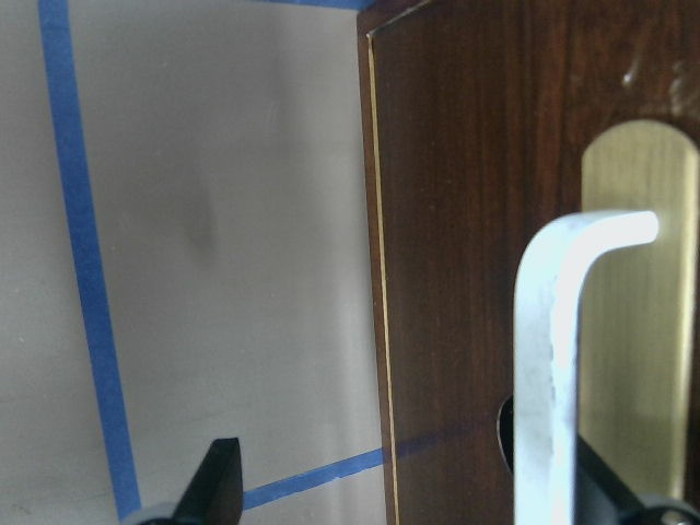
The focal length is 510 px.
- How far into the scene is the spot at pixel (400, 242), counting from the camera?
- Around 23.6 cm.
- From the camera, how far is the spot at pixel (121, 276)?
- Close to 21.6 cm.
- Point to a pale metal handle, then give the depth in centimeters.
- (563, 361), 11.1 cm
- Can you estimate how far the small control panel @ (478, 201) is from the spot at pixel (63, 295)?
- I can't answer that: there isn't a small control panel in the photo.
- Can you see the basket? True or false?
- false
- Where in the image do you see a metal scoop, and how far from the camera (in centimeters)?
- There isn't a metal scoop in this view.
